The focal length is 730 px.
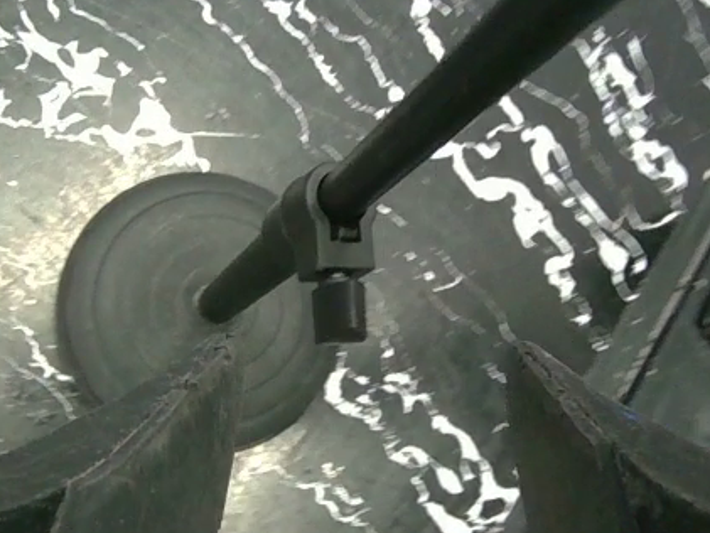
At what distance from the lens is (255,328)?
309mm

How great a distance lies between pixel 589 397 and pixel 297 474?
0.717 feet

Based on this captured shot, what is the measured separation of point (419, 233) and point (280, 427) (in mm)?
116

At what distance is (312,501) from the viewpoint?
1.013ft

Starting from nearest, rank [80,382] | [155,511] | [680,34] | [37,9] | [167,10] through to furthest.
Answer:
1. [155,511]
2. [80,382]
3. [37,9]
4. [167,10]
5. [680,34]

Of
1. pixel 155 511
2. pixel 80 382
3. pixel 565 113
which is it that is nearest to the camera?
pixel 155 511

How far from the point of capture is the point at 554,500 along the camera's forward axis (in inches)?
4.14

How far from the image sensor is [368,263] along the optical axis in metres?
0.176

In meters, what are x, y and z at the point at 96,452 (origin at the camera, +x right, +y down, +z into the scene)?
(-0.031, 0.022, 0.088)

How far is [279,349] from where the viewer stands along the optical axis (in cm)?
31.3

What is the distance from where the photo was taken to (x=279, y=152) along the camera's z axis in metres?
0.335

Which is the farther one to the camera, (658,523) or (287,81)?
(287,81)

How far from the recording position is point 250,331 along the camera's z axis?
0.307 metres

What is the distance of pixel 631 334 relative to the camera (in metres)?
0.404

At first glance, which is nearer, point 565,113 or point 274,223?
point 274,223

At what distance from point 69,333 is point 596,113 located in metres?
0.314

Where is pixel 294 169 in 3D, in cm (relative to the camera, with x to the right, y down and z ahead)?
(-2.7, -4.4, 33.5)

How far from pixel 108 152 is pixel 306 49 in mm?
108

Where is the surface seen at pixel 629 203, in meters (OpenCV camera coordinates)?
(0.163, -0.037, 0.424)

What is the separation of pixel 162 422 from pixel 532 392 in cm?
6.0

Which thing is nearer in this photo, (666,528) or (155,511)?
(666,528)

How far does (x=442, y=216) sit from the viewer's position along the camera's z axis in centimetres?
36.6

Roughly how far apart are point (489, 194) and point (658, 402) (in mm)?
152
